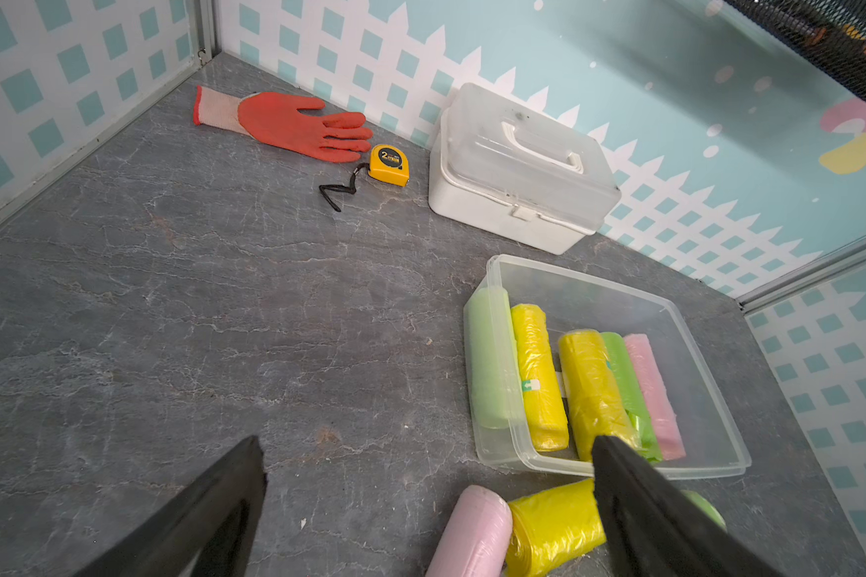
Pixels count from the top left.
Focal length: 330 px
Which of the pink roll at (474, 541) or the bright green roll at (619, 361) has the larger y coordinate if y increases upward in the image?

The bright green roll

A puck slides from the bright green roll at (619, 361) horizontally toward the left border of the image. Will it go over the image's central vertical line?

Yes

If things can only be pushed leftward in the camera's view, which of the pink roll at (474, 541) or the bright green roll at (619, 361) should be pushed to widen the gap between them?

The pink roll

